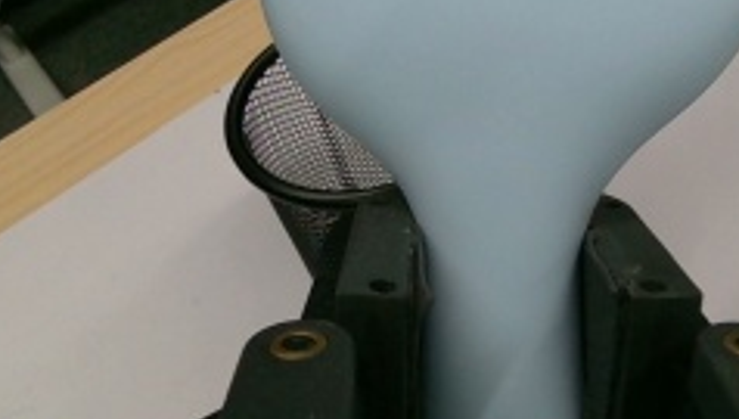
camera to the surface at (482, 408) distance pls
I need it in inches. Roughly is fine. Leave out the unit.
4
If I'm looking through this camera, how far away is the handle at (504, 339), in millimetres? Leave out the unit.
91
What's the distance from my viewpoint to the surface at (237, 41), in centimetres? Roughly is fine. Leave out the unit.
45
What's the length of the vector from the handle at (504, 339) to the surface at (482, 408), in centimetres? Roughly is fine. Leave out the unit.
1
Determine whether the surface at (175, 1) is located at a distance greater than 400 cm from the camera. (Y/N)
N
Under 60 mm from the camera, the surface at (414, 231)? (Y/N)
N
